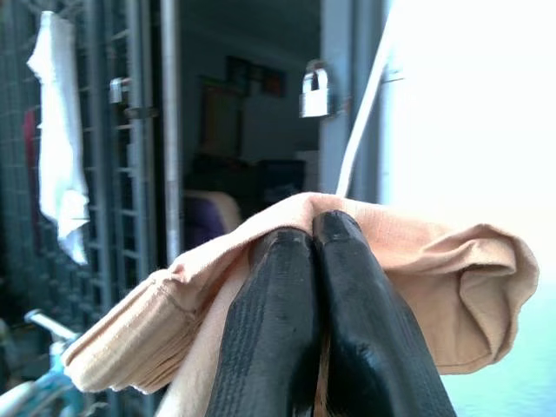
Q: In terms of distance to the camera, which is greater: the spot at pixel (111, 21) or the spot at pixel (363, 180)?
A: the spot at pixel (111, 21)
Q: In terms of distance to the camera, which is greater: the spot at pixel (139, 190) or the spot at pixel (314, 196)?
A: the spot at pixel (139, 190)
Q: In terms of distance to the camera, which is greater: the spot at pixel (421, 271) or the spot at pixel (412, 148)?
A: the spot at pixel (412, 148)
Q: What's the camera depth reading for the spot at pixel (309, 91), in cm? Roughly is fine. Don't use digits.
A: fifty-seven centimetres
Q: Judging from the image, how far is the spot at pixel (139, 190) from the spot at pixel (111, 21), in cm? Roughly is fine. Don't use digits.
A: fifty-two centimetres
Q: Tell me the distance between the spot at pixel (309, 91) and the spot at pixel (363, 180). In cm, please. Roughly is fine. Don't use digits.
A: seventeen centimetres
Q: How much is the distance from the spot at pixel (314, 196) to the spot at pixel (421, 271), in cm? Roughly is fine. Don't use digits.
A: four centimetres
